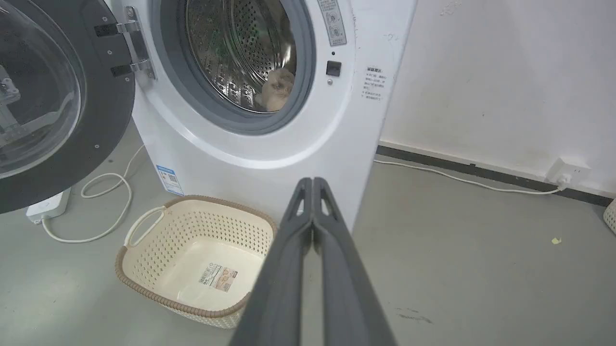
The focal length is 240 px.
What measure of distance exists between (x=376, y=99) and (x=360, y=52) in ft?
0.24

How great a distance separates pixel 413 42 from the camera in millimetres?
748

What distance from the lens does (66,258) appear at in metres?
0.61

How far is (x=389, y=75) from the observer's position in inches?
13.28

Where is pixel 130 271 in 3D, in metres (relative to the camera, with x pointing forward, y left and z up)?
(0.475, 0.362, -0.208)

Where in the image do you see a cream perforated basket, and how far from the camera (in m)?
(145,249), 0.526 m

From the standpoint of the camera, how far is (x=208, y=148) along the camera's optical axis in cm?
58.1

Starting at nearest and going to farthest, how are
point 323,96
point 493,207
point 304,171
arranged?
point 323,96 → point 304,171 → point 493,207

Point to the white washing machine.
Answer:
[298,144]

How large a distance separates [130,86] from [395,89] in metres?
0.79

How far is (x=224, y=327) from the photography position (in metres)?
0.48

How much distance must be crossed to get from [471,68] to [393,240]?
0.60 meters

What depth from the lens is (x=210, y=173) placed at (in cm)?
62.5

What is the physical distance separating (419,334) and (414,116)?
70.1 centimetres

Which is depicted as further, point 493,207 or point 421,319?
point 493,207

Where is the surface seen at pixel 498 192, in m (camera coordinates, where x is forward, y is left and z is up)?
(0.870, -0.731, -0.084)

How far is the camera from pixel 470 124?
2.724ft

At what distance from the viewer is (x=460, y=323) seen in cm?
52.9

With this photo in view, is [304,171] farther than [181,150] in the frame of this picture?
No

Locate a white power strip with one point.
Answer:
(47, 206)
